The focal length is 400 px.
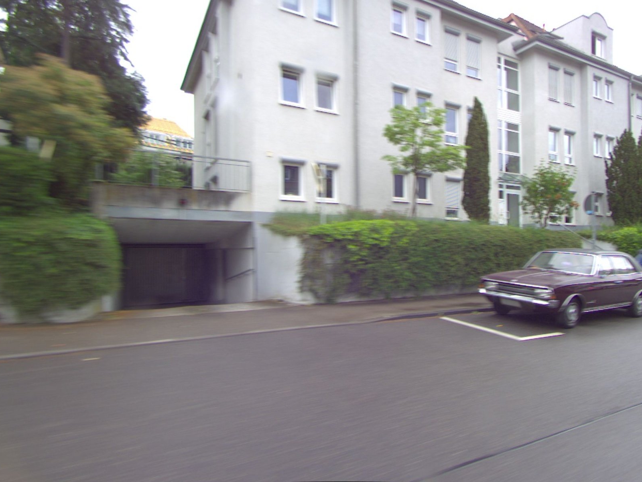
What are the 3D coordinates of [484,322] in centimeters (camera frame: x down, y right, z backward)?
(148, 308, -725)

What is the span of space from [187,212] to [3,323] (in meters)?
5.09

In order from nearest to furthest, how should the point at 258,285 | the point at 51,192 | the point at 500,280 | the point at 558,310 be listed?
1. the point at 558,310
2. the point at 500,280
3. the point at 51,192
4. the point at 258,285

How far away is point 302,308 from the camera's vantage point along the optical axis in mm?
8797

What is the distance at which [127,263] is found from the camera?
17.3 meters

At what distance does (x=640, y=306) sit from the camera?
29.8 ft

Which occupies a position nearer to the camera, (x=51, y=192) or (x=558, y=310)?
(x=558, y=310)

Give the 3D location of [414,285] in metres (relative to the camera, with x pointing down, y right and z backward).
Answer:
(1.09, 2.42, -10.02)

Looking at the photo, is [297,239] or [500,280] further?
[297,239]

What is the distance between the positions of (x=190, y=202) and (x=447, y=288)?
24.4 ft

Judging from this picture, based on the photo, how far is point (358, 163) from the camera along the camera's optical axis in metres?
13.0

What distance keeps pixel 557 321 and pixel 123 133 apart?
30.9 ft

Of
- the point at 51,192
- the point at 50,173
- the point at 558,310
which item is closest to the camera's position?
the point at 558,310

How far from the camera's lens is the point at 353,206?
1107 cm

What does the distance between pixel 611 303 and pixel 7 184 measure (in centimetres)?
1128

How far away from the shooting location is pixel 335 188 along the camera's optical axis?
1306 cm

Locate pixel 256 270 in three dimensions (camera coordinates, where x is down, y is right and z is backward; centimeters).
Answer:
(80, -181, -1137)

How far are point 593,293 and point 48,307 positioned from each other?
986cm

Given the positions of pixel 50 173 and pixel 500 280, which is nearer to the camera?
pixel 500 280

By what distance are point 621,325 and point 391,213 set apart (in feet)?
19.0

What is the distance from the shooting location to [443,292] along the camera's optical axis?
34.5ft

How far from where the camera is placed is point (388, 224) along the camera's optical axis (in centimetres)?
973

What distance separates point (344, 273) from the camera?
908 cm
